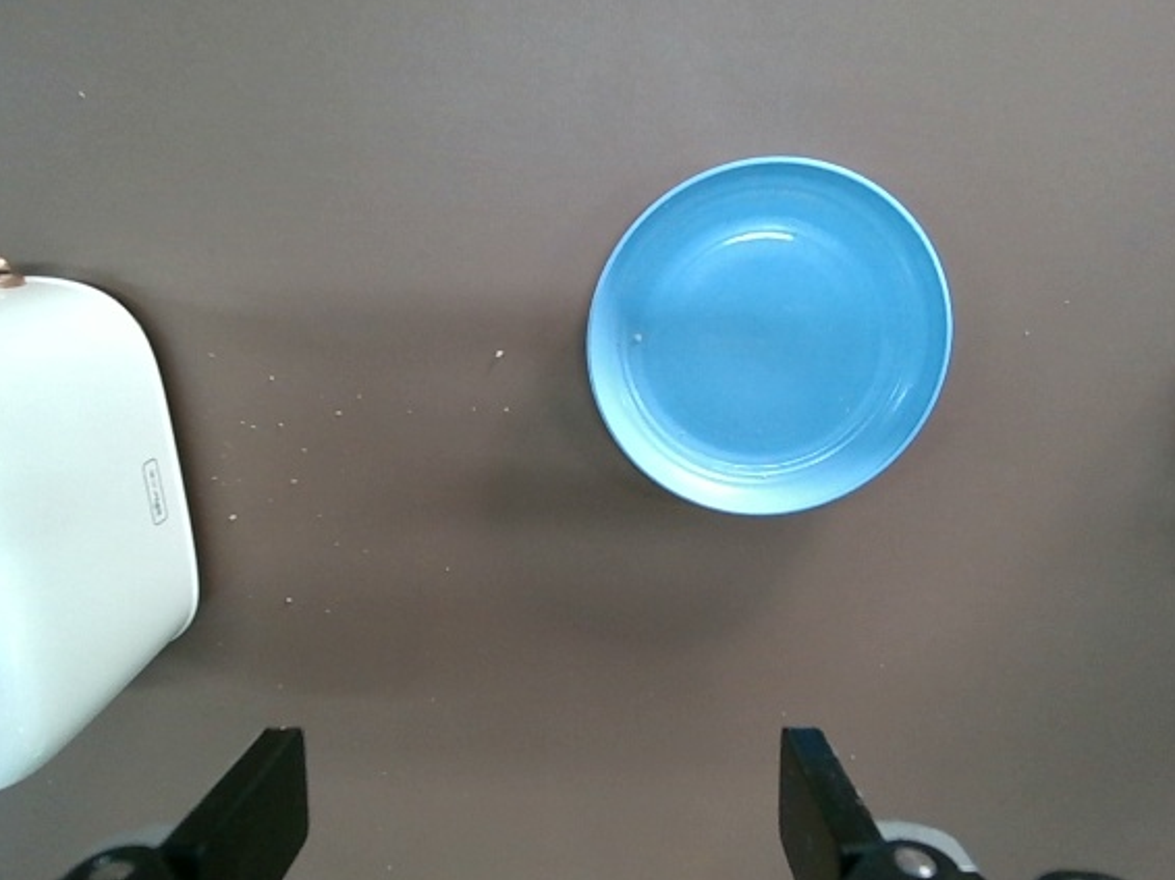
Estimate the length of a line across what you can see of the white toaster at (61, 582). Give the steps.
Real span ≈ 23.8 cm
Edges: (61, 281), (61, 746)
Apparent span = 746 - 281 = 465 px
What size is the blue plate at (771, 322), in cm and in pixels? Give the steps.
Real span ≈ 19.8 cm
Edges: (588, 336), (951, 336)
Apparent span = 951 - 588 = 363 px
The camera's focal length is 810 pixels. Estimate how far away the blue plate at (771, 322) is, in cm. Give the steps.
Distance = focal length × real span / apparent span = 810 × 19.8 / 363 = 44.2 cm
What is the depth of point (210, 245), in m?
0.449
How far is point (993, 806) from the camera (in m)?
0.565
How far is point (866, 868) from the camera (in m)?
0.105
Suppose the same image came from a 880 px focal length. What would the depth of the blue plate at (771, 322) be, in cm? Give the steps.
Distance = focal length × real span / apparent span = 880 × 19.8 / 363 = 48.0 cm
